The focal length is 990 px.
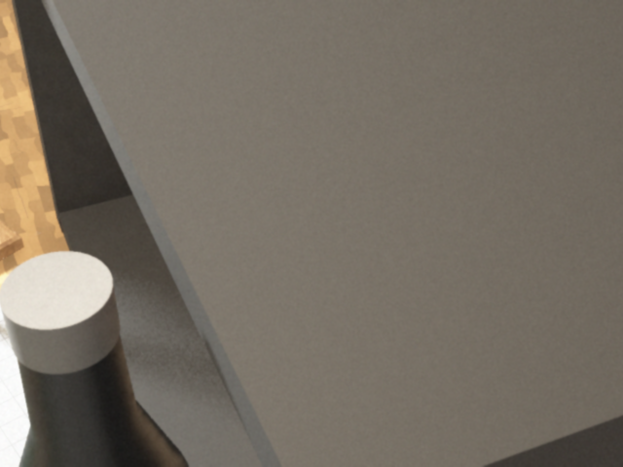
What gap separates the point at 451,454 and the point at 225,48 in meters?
0.187

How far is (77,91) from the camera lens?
1.896 ft

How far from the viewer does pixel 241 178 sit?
294mm

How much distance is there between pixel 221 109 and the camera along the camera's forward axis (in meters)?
0.322

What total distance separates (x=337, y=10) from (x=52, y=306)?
6.91 inches

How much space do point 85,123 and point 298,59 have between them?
0.917ft

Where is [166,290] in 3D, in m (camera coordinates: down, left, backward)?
(0.033, 0.084, -0.572)

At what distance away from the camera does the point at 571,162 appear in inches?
11.85

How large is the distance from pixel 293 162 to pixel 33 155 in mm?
446

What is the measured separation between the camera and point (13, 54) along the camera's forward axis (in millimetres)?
807

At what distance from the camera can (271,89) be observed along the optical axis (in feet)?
1.089

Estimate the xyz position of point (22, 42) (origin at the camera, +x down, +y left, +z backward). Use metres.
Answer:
(-0.107, 0.161, -0.545)

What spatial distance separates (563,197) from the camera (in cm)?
28.8

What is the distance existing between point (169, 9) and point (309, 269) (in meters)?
0.155

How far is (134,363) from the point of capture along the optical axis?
52.9cm

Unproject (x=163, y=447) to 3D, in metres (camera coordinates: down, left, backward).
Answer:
(0.067, 0.046, -0.308)

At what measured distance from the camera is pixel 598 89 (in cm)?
33.3

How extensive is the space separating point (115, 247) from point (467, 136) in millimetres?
337
